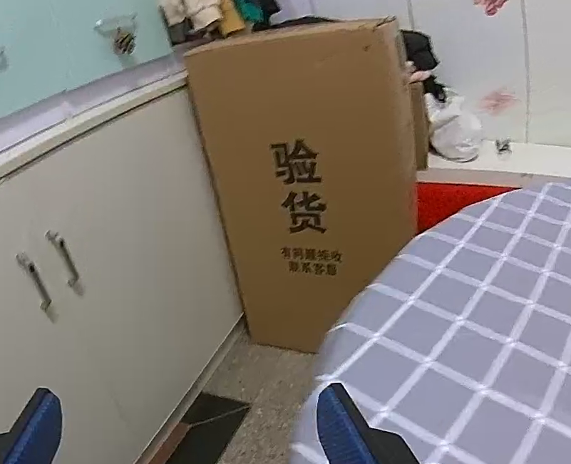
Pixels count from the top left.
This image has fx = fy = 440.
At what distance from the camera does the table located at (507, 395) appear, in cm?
roughly 18.1 centimetres
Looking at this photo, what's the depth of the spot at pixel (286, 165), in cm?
roughly 95.9 centimetres
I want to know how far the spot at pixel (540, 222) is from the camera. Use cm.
roughly 31.3 centimetres
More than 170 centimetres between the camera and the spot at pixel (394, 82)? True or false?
false
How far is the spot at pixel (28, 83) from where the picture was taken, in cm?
roughly 66.5 centimetres
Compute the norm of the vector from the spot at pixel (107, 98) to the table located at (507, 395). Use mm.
roughly 913 millimetres
